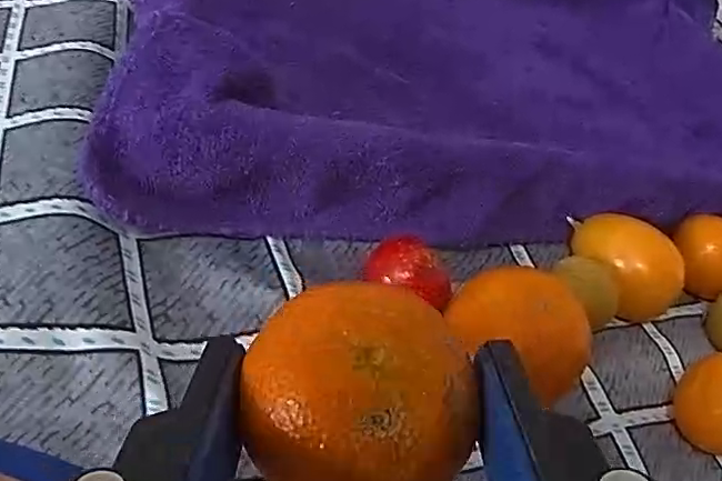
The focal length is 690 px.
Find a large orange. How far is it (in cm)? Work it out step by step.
Location: (356, 377)
Edge pixels: (240, 403), (478, 403)
Span in pixels = 478 − 240 = 238 px
Real span ≈ 3.7 cm
Distance from the camera = focal length × real span ÷ span in pixels = 690 × 3.7 ÷ 238 = 10.7 cm
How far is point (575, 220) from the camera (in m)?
0.226
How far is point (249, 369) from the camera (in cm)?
10.4
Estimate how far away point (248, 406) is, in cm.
10.1
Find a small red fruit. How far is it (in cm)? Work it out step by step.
Location: (399, 262)
Edge pixels: (371, 251), (451, 282)
Span in pixels = √((451 − 371)² + (282 − 251)²) = 86 px
Real span ≈ 2.3 cm
Distance from the camera = focal length × real span ÷ span in pixels = 690 × 2.3 ÷ 86 = 18.5 cm
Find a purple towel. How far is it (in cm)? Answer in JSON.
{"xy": [330, 67], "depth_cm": 26.7}
